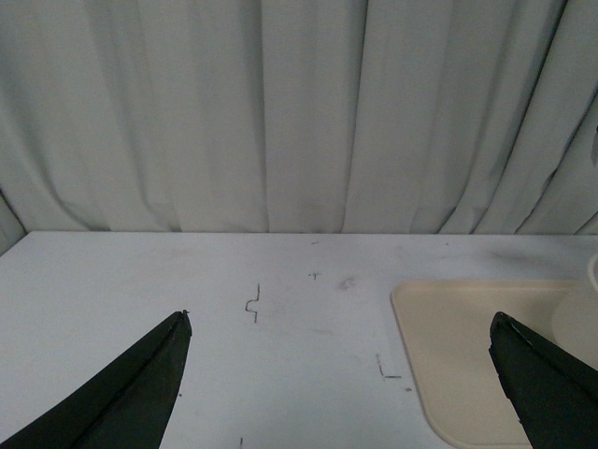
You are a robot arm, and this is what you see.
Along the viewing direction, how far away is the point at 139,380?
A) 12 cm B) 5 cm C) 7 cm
C)
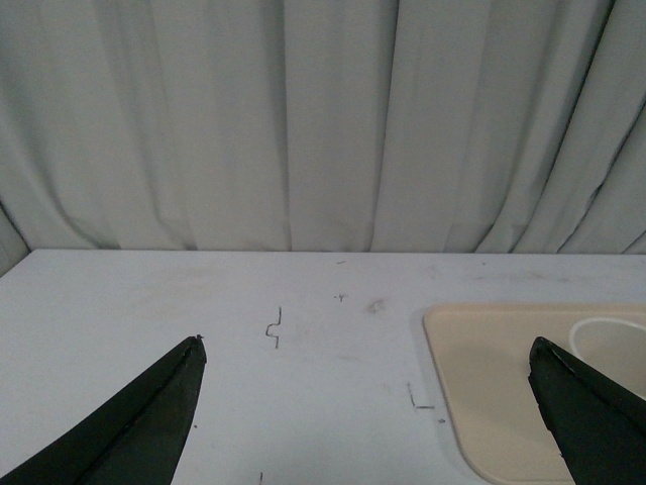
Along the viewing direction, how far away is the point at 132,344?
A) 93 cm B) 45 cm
B)
